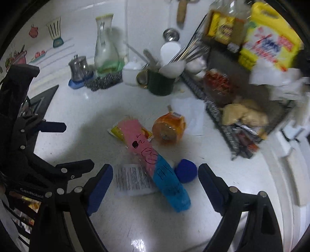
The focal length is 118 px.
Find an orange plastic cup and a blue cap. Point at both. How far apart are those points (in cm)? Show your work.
Orange plastic cup: at (168, 128), depth ≈ 22.4 cm
Blue cap: at (186, 170), depth ≈ 20.6 cm
Difference across the image ≈ 8.5 cm
Depth difference = 22.4 - 20.6 = 1.8 cm
Distance = sqrt(difference across the image^2 + depth difference^2) = sqrt(8.5^2 + 1.8^2) = 8.7 cm
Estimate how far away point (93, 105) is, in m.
0.313
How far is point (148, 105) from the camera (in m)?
0.322
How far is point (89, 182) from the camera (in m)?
0.078
